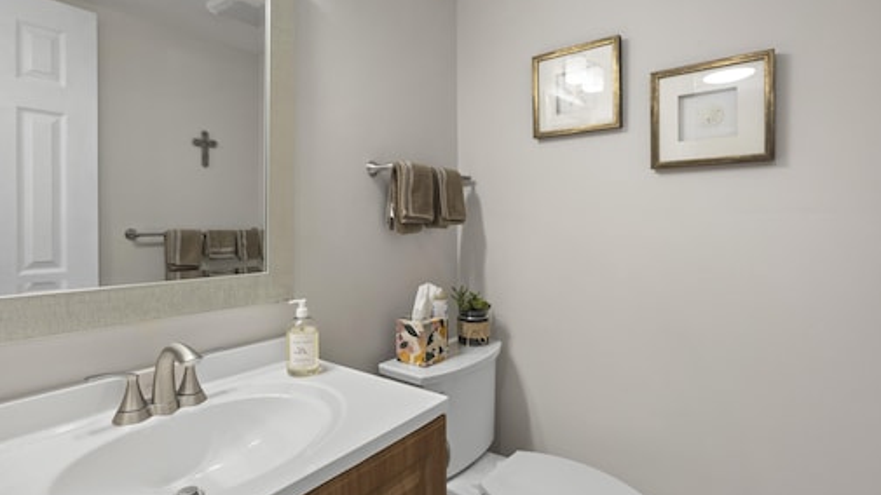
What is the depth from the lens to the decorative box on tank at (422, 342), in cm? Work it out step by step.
Edge pixels: (395, 342), (448, 342)
Actual size across the line of sight ~ 16.8 cm
Apparent size = 448 - 395 = 53 px
Focal length ~ 470 px
Distance = focal length * actual size / apparent size = 470 * 16.8 / 53 = 149.0 cm
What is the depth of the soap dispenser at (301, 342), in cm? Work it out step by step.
Edge pixels: (303, 298), (303, 375)
Actual size across the line of sight ~ 18.7 cm
Apparent size = 375 - 298 = 77 px
Distance = focal length * actual size / apparent size = 470 * 18.7 / 77 = 114.1 cm
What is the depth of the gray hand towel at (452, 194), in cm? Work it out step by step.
Edge pixels: (446, 168), (446, 227)
Actual size across the line of sight ~ 21.1 cm
Apparent size = 227 - 168 = 59 px
Distance = focal length * actual size / apparent size = 470 * 21.1 / 59 = 168.1 cm
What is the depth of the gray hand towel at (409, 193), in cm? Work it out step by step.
Edge pixels: (411, 162), (411, 232)
Actual size across the line of sight ~ 23.0 cm
Apparent size = 232 - 162 = 70 px
Distance = focal length * actual size / apparent size = 470 * 23.0 / 70 = 154.4 cm
